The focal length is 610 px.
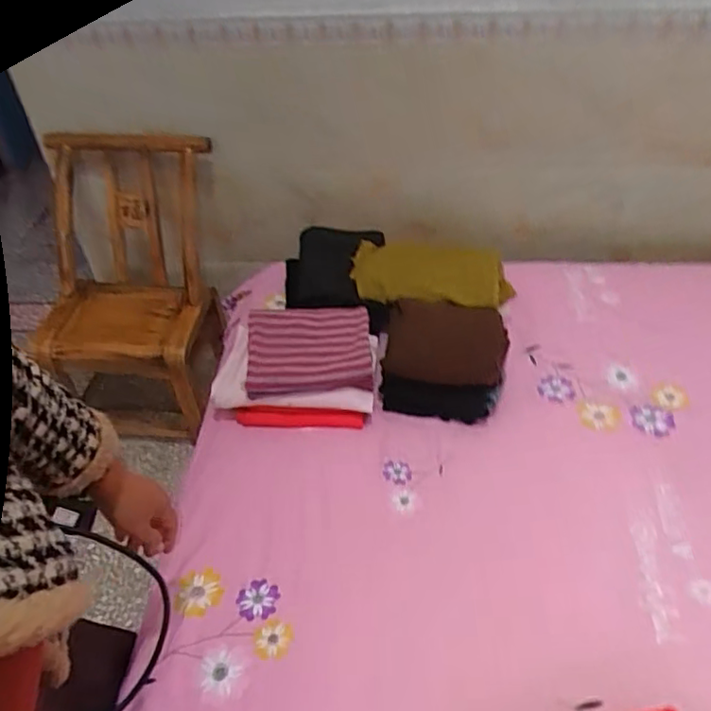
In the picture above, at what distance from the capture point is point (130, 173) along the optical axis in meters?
1.443

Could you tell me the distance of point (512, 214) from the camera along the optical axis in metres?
1.575

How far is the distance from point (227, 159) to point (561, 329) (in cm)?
87.0

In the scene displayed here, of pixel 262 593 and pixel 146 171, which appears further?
pixel 146 171

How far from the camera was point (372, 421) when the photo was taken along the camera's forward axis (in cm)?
102.0

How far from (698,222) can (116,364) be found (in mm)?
1455

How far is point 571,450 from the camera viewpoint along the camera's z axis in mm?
980

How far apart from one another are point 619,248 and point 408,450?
971 millimetres

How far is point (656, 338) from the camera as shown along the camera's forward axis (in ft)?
3.656

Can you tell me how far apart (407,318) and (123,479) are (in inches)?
21.88

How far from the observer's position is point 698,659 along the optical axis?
2.416 feet

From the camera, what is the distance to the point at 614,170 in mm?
1516

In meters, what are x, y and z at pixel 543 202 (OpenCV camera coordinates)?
(0.485, -0.394, 1.567)

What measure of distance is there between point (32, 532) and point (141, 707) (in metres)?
0.522

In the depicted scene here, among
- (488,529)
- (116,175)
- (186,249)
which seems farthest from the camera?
(186,249)

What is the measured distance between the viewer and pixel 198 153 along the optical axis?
4.612 feet

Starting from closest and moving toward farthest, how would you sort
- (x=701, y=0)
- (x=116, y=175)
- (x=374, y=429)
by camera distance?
(x=374, y=429) → (x=701, y=0) → (x=116, y=175)

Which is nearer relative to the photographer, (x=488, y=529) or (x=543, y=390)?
(x=488, y=529)

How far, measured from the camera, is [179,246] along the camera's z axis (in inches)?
63.62

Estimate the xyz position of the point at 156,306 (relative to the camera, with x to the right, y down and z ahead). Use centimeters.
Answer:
(-47.9, -11.7, 146.0)

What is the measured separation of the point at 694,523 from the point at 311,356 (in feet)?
2.037

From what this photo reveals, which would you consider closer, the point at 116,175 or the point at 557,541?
the point at 557,541

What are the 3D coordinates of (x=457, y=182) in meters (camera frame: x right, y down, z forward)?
(0.253, -0.431, 1.508)
